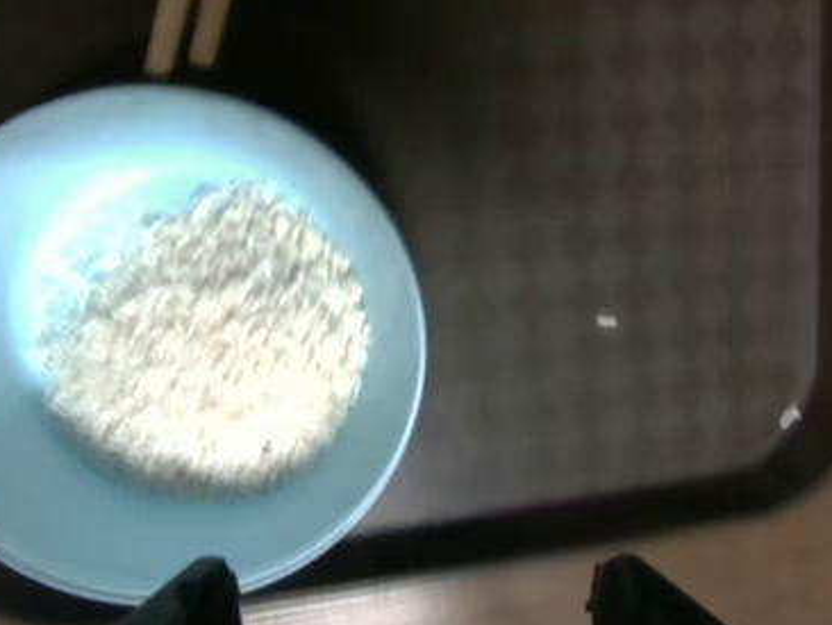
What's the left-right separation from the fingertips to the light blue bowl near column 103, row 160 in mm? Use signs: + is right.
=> -76
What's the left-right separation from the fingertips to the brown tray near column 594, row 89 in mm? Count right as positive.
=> 55
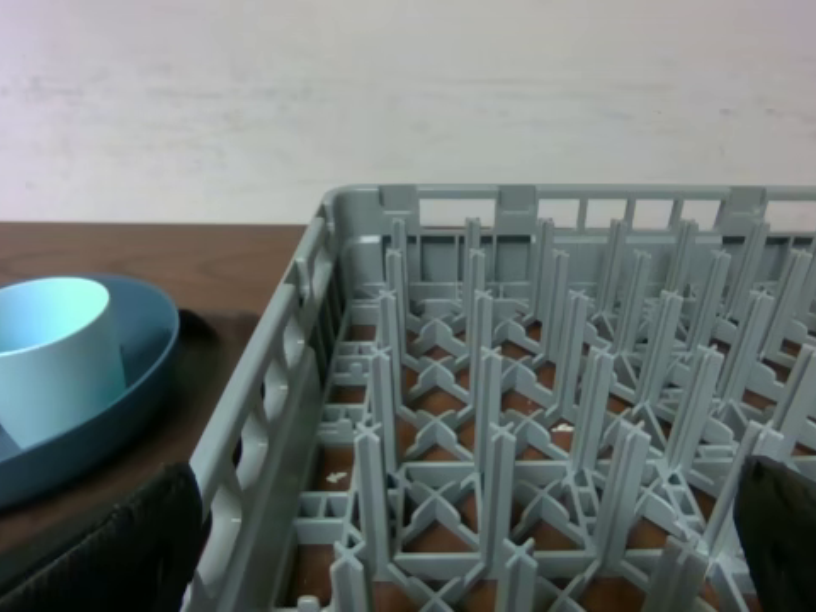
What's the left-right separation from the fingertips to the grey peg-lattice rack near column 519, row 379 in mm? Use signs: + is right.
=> 40
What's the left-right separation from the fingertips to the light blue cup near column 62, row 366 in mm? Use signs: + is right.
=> -197
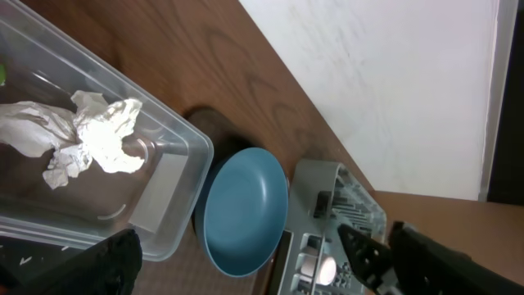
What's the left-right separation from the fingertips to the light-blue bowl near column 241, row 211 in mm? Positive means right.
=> -41
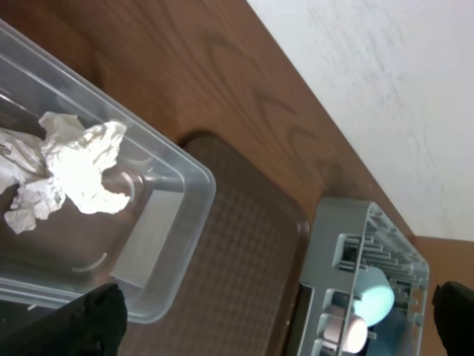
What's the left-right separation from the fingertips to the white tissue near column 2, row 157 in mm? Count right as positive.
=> -187
